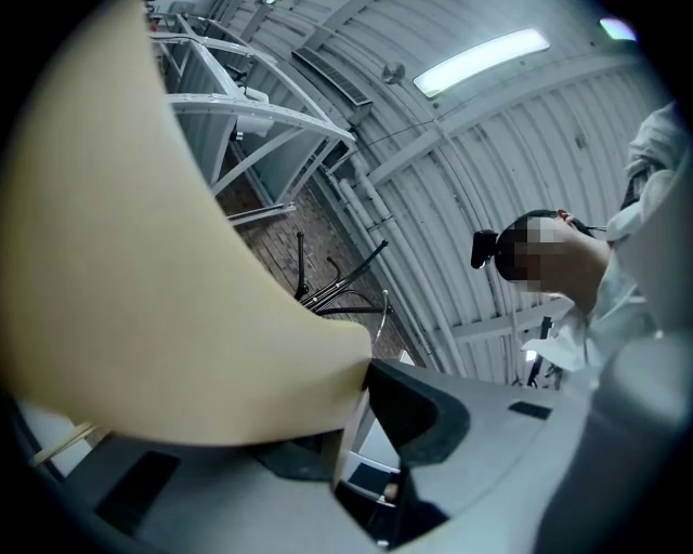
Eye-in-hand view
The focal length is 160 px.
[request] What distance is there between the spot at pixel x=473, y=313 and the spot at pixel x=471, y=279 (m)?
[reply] 0.42m.
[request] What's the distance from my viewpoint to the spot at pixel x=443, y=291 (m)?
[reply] 1.63m.
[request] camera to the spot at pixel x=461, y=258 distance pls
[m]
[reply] 1.39m.
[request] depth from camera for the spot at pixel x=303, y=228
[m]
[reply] 1.16m.
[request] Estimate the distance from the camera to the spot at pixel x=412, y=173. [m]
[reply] 1.30m.
